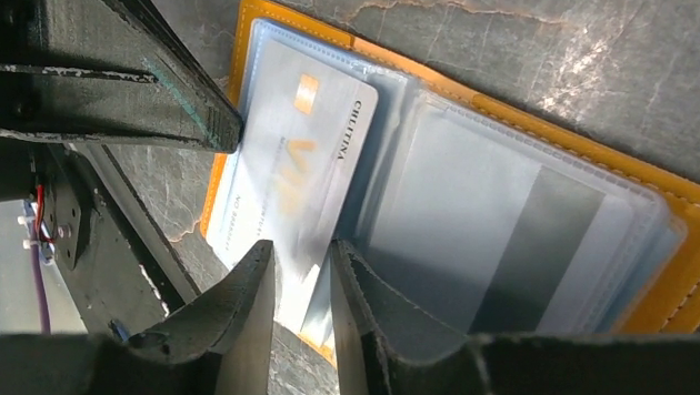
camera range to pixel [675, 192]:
9.7 cm
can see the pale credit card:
yep
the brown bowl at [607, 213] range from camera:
brown bowl not visible
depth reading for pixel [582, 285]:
10.7 cm
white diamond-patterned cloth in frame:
nope
